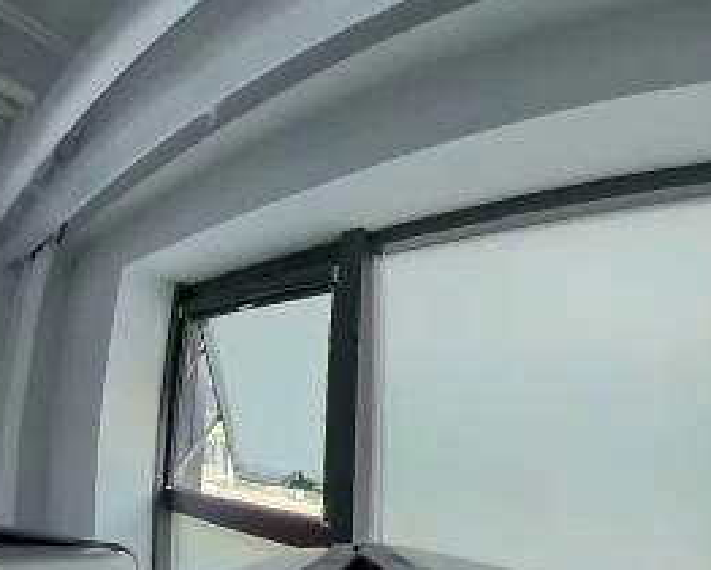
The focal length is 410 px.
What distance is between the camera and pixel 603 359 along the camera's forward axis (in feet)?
2.680

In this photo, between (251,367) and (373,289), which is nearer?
(373,289)

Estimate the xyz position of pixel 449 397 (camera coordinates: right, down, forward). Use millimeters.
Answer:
(235, 278, 982)

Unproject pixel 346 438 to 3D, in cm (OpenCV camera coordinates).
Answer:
(-2.5, 39.4, 100.9)

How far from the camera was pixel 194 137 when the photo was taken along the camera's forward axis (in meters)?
1.168

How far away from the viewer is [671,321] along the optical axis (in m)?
0.760

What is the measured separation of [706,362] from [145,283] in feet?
5.846

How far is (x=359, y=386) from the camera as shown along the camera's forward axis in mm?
1045

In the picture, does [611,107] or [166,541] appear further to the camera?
[166,541]

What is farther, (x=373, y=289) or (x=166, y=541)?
(x=166, y=541)

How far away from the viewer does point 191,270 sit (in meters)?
1.503

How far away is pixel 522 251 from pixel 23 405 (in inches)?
81.87

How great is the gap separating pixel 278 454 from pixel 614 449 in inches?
44.10

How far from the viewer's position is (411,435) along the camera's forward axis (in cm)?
100.4

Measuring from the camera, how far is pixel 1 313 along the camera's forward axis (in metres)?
1.766

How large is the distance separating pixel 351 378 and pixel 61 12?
2545mm

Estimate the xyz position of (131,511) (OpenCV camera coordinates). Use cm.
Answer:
(-83.7, 81.8, 126.7)

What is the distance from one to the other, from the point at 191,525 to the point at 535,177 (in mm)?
1599

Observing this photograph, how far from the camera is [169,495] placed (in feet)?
4.454

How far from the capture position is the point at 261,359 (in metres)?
1.466

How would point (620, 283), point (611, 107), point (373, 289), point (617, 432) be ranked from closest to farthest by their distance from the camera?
point (611, 107) < point (617, 432) < point (620, 283) < point (373, 289)

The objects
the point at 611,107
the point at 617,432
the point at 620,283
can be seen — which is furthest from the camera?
the point at 620,283

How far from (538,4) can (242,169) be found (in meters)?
0.858
